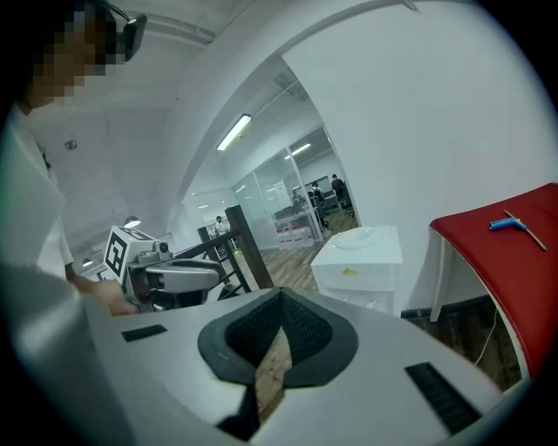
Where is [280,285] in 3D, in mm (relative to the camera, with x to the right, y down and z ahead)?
(-15, 922, 1867)

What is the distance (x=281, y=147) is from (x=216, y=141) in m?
1.773

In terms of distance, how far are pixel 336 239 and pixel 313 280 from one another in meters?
1.396

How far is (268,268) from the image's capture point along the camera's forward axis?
263.3 centimetres

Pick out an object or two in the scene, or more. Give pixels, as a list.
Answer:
- water dispenser (357, 257)

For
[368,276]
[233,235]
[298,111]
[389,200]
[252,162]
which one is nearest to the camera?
[368,276]

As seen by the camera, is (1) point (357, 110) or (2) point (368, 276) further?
(1) point (357, 110)

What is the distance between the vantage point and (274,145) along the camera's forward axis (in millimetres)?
2861

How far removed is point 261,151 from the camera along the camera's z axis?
10.084 feet

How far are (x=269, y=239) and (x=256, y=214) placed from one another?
830 mm

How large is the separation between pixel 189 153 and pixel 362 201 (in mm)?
2049

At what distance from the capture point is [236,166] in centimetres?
365.7

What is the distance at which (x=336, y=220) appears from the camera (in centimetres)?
416.7

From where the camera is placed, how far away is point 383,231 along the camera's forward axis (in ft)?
1.406

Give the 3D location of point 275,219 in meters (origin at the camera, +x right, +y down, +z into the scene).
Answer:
(-0.147, -0.105, 3.614)

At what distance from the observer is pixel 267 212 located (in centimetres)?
364.9

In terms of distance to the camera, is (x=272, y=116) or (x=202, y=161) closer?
(x=202, y=161)

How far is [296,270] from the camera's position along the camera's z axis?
2140 millimetres
